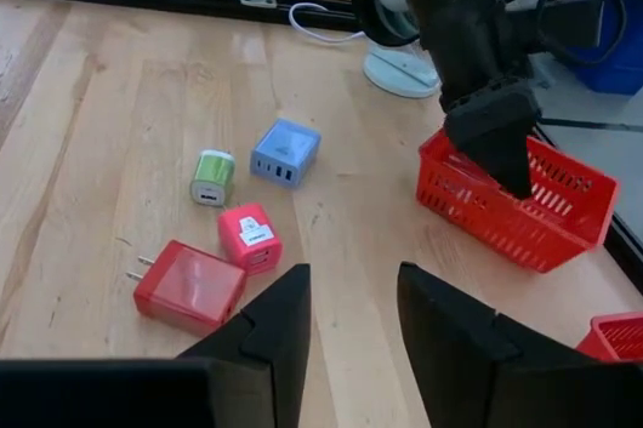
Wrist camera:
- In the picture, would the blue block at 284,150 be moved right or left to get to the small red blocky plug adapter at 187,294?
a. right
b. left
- b.
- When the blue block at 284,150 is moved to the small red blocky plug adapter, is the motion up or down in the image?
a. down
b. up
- a.
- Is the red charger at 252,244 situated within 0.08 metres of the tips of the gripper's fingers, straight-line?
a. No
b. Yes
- a.
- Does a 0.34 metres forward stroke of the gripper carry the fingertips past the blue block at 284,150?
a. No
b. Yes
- b.
